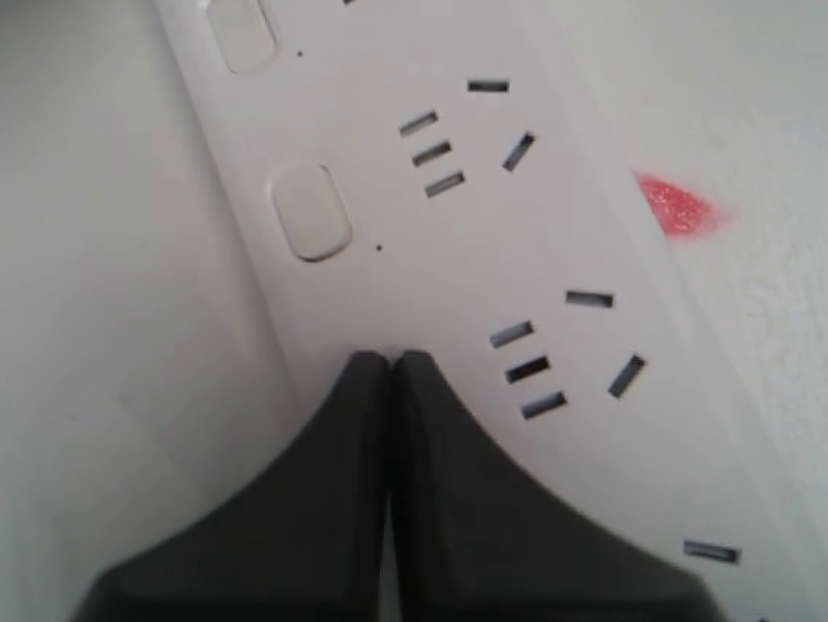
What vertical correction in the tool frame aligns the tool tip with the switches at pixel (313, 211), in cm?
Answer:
up: 3.3 cm
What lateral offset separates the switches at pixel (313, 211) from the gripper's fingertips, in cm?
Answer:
left: 1.4 cm
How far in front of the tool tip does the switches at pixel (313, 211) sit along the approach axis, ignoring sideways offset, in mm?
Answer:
26 mm
